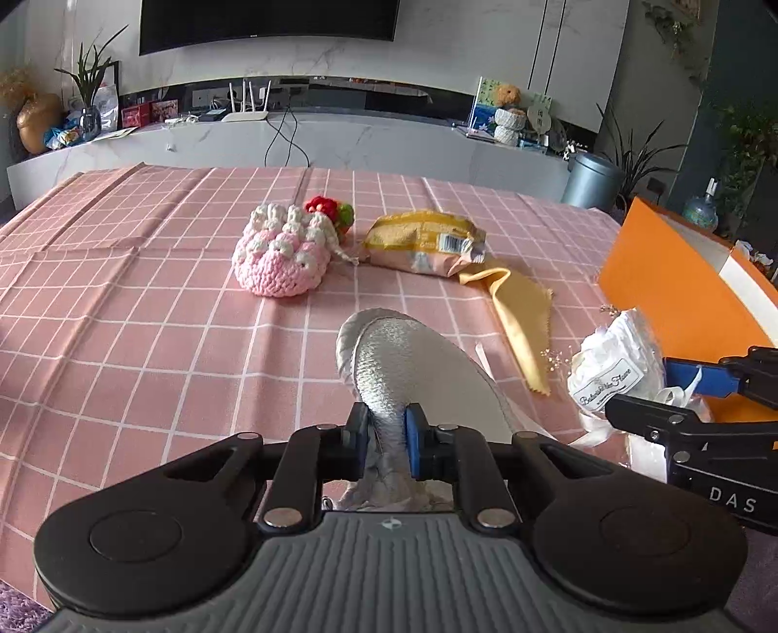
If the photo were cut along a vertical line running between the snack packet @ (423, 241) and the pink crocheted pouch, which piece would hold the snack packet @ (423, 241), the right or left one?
right
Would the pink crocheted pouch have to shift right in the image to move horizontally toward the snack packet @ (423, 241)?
yes
